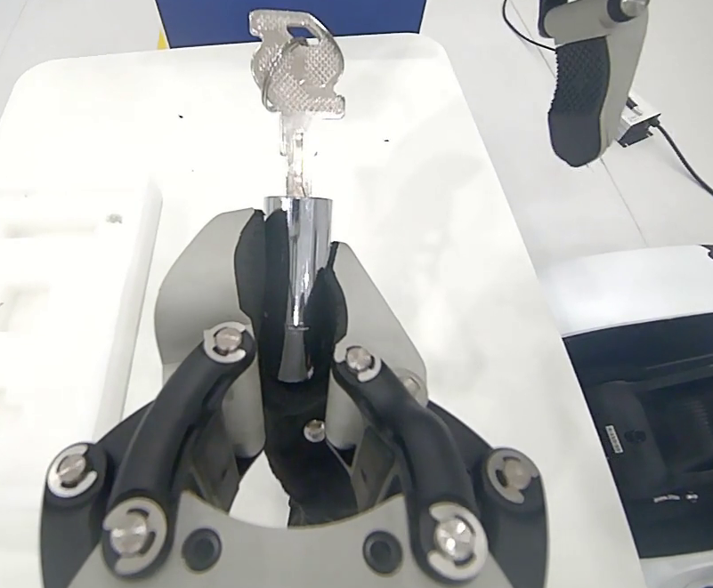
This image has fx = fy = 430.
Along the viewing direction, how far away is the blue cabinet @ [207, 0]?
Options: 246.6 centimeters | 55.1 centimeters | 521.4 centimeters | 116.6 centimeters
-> 55.1 centimeters
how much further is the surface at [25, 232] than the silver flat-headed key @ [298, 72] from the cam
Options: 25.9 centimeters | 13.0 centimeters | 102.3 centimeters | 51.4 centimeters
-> 25.9 centimeters
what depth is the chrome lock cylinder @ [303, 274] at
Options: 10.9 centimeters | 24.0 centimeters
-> 10.9 centimeters
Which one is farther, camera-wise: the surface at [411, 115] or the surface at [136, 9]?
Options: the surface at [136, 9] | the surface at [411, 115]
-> the surface at [136, 9]
